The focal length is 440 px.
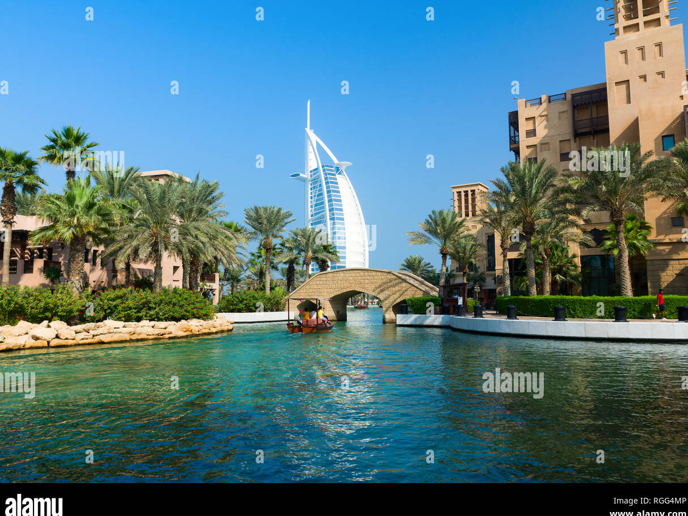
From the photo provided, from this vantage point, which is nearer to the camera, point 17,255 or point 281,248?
point 17,255

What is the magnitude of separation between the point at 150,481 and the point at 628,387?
1212 centimetres

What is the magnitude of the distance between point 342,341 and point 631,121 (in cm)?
3561

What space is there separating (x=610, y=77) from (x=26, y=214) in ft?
188

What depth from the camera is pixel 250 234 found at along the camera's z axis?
5107 cm

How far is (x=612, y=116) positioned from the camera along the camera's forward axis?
139ft

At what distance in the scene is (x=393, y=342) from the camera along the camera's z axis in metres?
25.8

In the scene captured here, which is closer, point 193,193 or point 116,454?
point 116,454

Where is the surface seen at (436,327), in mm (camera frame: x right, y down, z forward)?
(7622, 5734, 36165)

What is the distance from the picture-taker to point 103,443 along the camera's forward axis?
8303 millimetres

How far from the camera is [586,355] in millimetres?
18187

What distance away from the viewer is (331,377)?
1479 cm

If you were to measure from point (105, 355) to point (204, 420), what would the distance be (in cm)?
1386

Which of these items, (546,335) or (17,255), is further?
(17,255)

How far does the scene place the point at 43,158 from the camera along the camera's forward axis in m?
31.7

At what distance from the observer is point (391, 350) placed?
21.9 m

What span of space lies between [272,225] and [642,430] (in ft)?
148

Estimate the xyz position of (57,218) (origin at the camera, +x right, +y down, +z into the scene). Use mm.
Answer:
(-19022, -2587, 29179)

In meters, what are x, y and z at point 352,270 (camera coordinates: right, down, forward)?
(0.93, 1.33, 46.24)

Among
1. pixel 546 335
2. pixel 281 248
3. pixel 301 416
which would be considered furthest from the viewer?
pixel 281 248

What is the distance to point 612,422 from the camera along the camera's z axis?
353 inches

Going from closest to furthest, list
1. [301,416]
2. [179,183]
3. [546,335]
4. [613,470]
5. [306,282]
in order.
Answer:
[613,470]
[301,416]
[546,335]
[179,183]
[306,282]

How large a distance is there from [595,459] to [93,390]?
42.6 ft
